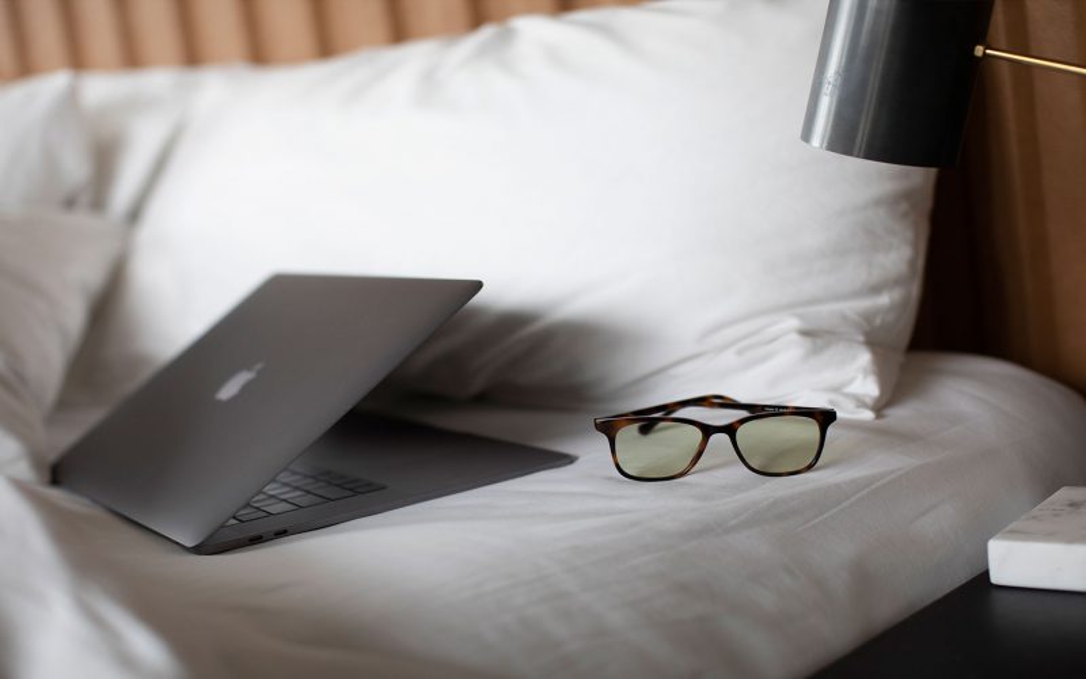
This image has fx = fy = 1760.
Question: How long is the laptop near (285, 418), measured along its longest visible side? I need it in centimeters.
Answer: about 30.3 centimetres

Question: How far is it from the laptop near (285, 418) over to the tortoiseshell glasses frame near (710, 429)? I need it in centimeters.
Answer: about 23.9 centimetres

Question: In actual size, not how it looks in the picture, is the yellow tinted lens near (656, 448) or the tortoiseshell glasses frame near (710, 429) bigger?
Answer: the tortoiseshell glasses frame

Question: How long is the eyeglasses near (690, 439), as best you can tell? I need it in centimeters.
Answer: about 12.7 centimetres

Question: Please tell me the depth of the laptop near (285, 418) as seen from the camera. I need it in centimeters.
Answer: about 99.3 centimetres

